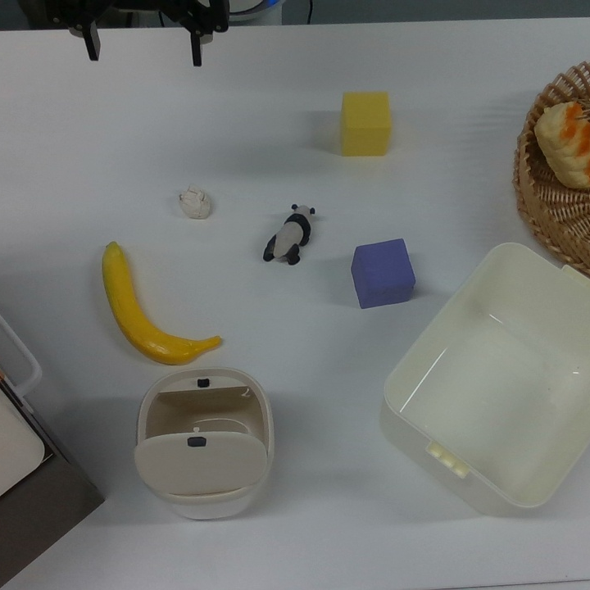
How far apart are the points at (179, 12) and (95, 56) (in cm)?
10.3
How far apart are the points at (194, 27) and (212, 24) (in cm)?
1.6
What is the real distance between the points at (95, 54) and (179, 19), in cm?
9.8
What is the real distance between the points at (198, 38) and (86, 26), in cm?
9.6
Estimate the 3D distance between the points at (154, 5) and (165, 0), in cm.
1.7
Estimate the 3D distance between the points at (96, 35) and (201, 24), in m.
0.104
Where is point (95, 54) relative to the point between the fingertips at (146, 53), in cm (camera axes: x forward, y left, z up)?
-1.0, 4.4, -0.4
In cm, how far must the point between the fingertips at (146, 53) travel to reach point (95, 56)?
4.5
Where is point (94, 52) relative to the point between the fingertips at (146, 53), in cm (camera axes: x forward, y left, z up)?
-1.3, 4.3, -0.4
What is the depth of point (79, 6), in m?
0.619
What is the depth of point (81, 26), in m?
0.621
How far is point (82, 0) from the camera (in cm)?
62.1
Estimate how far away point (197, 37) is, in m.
0.630
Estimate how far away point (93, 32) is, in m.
0.639
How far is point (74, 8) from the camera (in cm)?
61.5
